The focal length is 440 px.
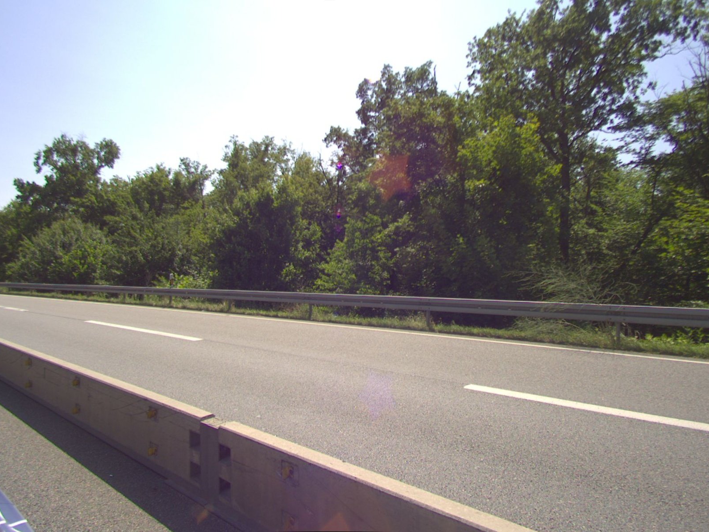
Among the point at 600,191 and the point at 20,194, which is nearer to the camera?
the point at 600,191

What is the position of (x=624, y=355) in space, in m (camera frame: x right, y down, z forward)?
(4.50, 1.45, 7.62)

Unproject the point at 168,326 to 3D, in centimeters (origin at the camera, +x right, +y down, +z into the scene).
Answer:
(-513, 161, 1193)

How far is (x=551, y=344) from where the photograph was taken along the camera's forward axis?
8741 millimetres

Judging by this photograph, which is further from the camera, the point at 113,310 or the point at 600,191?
the point at 600,191

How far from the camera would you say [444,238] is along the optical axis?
682 inches

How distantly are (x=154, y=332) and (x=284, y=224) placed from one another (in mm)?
10327

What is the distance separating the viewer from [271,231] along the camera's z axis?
68.3ft

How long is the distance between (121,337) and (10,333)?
3.29 meters

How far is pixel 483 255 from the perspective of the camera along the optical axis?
15.1 m

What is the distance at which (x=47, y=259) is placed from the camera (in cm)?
3133

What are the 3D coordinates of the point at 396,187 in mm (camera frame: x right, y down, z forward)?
(1661, -3003, 17540)

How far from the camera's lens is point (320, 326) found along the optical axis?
1161 cm

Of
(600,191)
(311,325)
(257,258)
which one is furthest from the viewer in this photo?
(600,191)

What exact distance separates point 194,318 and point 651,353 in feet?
38.4

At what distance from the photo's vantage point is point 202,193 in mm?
39827

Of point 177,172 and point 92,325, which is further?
point 177,172

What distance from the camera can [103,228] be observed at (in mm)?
43357

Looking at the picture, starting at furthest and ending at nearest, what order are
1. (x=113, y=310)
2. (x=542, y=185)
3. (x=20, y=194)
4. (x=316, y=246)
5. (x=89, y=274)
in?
(x=20, y=194), (x=89, y=274), (x=316, y=246), (x=113, y=310), (x=542, y=185)

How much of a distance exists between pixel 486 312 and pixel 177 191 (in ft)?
129

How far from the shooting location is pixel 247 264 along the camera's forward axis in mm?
19848

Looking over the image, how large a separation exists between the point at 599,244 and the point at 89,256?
114 ft

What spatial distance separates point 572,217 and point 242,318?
1857 centimetres
